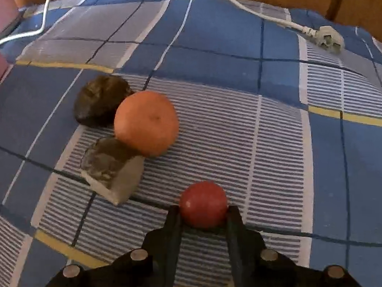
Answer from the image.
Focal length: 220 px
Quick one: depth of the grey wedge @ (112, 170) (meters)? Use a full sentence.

From the viewpoint of this photo, the grey wedge @ (112, 170) is 0.106 meters away.

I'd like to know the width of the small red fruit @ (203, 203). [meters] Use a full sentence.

The width across the small red fruit @ (203, 203) works out to 0.025 meters.

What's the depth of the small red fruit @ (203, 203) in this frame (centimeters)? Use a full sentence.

Looking through the camera, the small red fruit @ (203, 203) is about 10.9 centimeters away.

